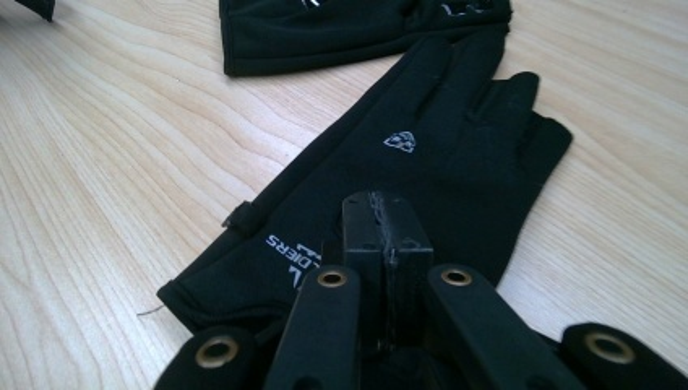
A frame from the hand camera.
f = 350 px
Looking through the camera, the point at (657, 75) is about 20.0 centimeters away.
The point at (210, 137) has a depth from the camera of 18.6 centimeters.
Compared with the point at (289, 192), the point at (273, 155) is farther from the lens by 2.6 centimeters.
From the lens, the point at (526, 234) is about 15.1 centimeters away.
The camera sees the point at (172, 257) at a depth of 15.1 centimeters.
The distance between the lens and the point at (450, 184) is 15.0 centimeters.
